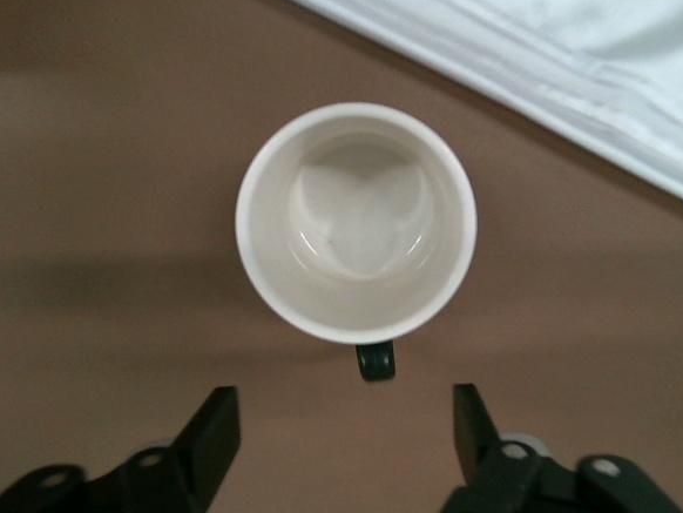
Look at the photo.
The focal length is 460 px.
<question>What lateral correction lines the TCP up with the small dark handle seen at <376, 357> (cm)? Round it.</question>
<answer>Close to 1 centimeter right.</answer>
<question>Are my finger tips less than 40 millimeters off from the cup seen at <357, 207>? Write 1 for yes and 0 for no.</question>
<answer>0</answer>
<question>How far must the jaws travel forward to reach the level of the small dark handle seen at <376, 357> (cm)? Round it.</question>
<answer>About 8 centimeters.</answer>
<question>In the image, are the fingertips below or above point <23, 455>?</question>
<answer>The fingertips appear above point <23, 455> in the image.</answer>
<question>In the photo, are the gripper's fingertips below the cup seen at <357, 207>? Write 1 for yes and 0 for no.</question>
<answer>1.</answer>
